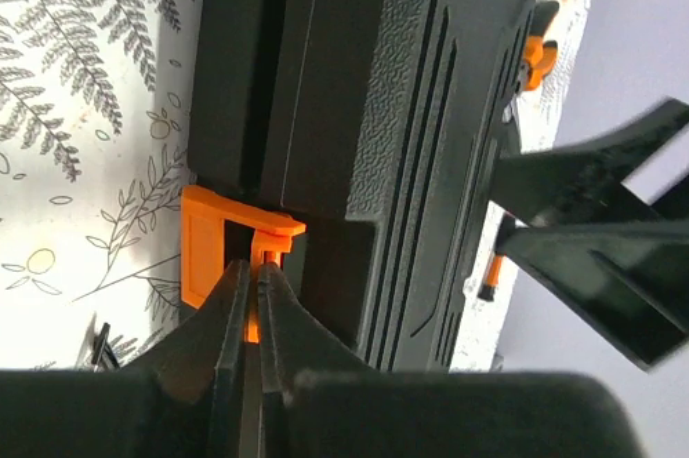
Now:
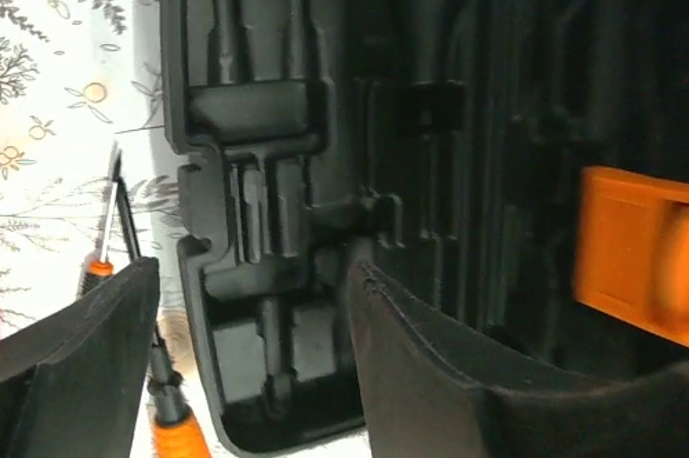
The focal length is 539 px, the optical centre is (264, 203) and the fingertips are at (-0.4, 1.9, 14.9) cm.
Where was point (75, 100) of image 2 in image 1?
[15, 277]
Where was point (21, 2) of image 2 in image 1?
out of view
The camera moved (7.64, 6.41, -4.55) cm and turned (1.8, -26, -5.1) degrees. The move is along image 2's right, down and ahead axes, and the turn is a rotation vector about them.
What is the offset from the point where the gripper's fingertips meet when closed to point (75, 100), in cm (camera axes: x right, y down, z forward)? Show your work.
In image 1: (15, 277)
Lens distortion: small
Corrected for the turn = (15, 277) rotated by (-1.8, 26, 5.1) degrees = (269, 277)
Disparity in x = 269 - 75 = 194 px
Pixels from centre = 269 - 264 = 5 px
Depth = (focal length * move right - pixels from centre * move ahead) / disparity = (539 * 7.64 - 5 * (-4.55)) / 194 = (4117.96 - (-22.75)) / 194 = 4140.71 / 194 = 21.3 cm
Right of the camera = (x - centre x) * depth / focal length = (75 - 264) * 21.3 / 539 = -7.5 cm
Down from the camera = (y - centre y) * depth / focal length = (100 - 203) * 21.3 / 539 = -4.1 cm
From the fingertips = (right, down, depth) - fingertips = (-7.5, -4.1, 21.3) - (-0.4, 1.9, 14.9) = (-7.1, -6.0, 6.4) cm
Would the fingertips close on that exact spot? no
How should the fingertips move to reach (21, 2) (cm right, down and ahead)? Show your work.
In image 1: out of view, so can't triangulate
Estimated depth: about 19.6 cm
Right of the camera = (x - centre x) * depth / focal length = (21 - 264) * 19.6 / 539 = -8.8 cm
Down from the camera = (y - centre y) * depth / focal length = (2 - 203) * 19.6 / 539 = -7.3 cm
From the fingertips = (right, down, depth) - fingertips = (-8.8, -7.3, 19.6) - (-0.4, 1.9, 14.9) = (-8.4, -9.2, 4.7) cm
Would the fingertips close on that exact spot? no
